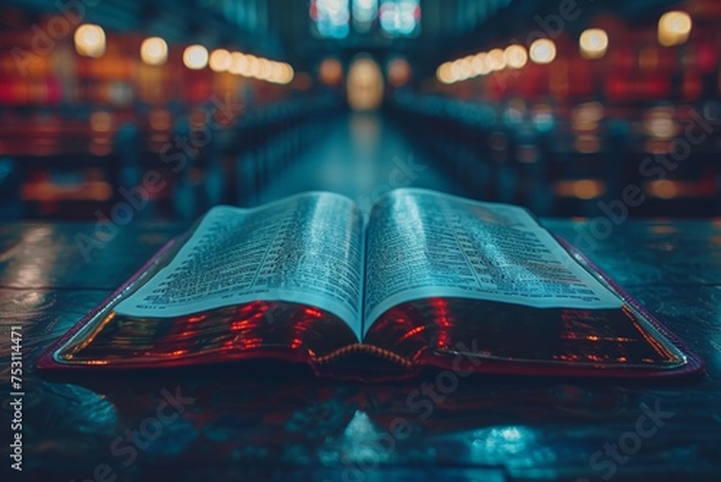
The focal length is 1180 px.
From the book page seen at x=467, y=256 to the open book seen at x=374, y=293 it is 6 cm.
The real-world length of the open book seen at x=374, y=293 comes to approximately 29 cm.
